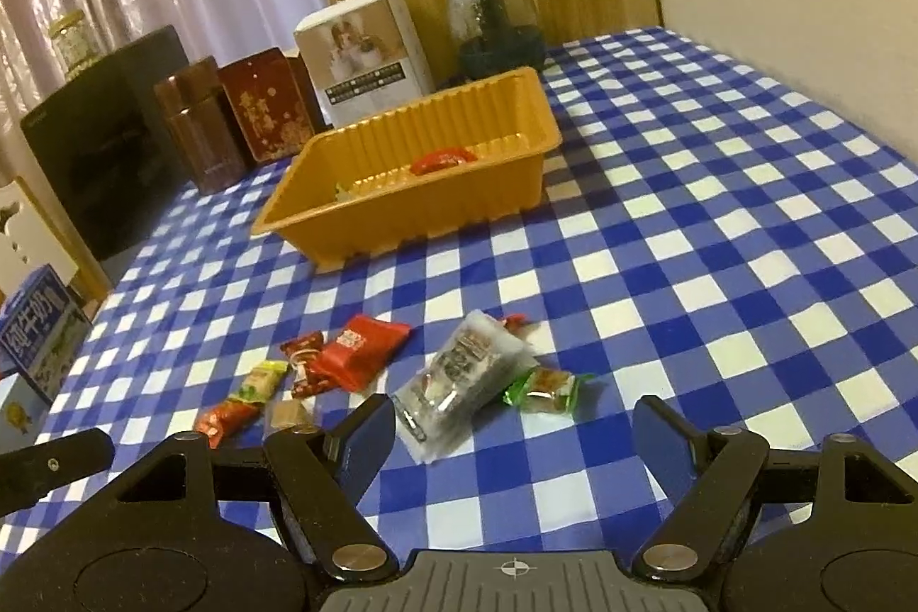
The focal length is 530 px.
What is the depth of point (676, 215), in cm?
38.5
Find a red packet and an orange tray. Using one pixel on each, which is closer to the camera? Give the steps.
Red packet: at (351, 361), depth ≈ 32.2 cm
Orange tray: at (336, 207), depth ≈ 40.1 cm
Compare the depths: 32.2 < 40.1
Closer: red packet
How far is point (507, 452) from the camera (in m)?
0.264
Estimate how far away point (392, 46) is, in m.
0.618
